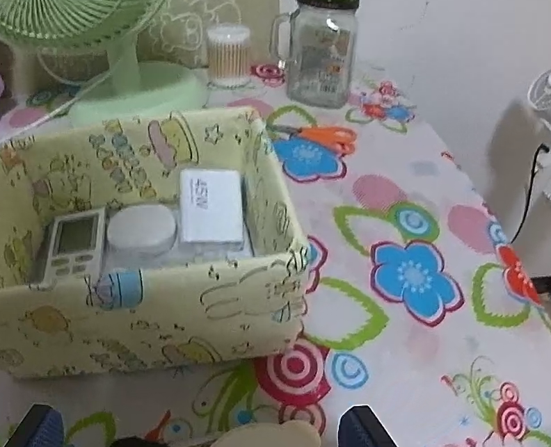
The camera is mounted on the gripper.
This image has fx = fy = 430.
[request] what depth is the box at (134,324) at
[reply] 21.0 centimeters.
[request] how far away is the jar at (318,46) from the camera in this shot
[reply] 45.8 centimeters.
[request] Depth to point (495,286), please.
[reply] 33.4 centimeters.
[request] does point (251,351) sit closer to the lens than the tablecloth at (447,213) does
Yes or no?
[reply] Yes.
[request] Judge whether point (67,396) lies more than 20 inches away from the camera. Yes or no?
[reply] No.
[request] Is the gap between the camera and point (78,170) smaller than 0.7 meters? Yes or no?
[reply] Yes.
